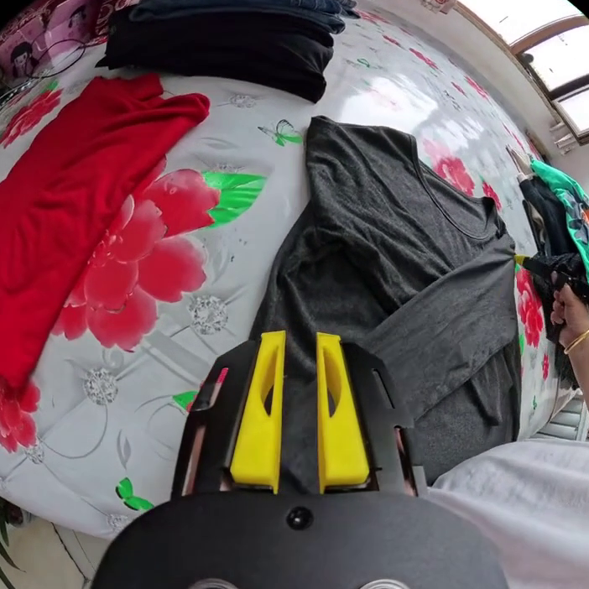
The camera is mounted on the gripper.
> Which of these two is further from the camera: the spot at (x=232, y=211), the spot at (x=466, y=352)?
the spot at (x=466, y=352)
> Which of these two is further from the camera: the spot at (x=422, y=395), the spot at (x=392, y=413)?
the spot at (x=422, y=395)
> Which of these two is further from the camera: the spot at (x=392, y=460), the spot at (x=286, y=170)?
the spot at (x=286, y=170)
> Determine the distance from the spot at (x=422, y=395) to the spot at (x=392, y=460). In centimetres, please.
23 cm
